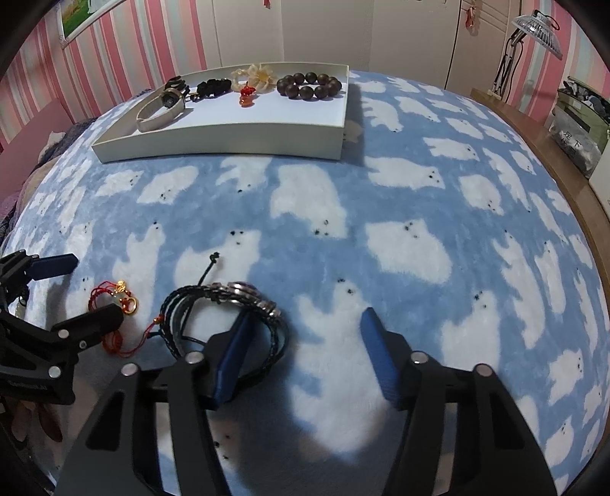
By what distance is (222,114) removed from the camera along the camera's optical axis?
25.0cm

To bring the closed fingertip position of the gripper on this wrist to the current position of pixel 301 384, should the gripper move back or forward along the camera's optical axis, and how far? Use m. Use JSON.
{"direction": "back", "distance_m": 0.026}

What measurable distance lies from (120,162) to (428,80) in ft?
4.102

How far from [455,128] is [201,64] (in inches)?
73.24

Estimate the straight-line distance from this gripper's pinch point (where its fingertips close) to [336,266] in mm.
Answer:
34

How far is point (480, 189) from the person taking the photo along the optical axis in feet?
0.585

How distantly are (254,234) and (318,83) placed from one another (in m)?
0.294

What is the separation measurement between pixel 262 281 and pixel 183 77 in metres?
0.450

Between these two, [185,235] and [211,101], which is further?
[211,101]

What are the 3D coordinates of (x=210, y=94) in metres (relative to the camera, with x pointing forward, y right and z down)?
(0.284, -0.148, -0.244)

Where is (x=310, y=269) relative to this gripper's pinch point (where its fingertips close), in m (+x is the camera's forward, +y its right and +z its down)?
(0.008, 0.002, -0.026)

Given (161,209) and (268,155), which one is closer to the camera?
(161,209)

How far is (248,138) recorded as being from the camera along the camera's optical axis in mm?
183

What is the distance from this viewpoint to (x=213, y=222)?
6.19 inches

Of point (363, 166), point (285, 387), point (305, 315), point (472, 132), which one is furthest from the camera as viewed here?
point (472, 132)

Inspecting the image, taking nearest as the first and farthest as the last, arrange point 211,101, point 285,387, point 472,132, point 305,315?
point 285,387, point 305,315, point 472,132, point 211,101

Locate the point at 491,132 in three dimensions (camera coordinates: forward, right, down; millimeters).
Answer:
(253, 301, -190)

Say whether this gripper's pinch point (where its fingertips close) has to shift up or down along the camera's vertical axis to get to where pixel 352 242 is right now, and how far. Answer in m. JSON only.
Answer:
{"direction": "up", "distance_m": 0.042}

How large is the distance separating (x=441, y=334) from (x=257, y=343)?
0.341 feet

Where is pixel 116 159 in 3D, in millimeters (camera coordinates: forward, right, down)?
(214, -247, -119)

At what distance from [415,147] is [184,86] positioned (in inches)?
14.26

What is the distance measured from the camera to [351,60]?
80.8cm

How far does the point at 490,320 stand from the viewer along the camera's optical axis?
0.114 meters

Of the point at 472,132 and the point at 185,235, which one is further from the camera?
the point at 472,132

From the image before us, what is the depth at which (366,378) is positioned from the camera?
10.4 centimetres

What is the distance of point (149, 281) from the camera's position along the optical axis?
13.2 centimetres

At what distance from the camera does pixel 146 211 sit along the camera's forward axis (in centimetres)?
16.6
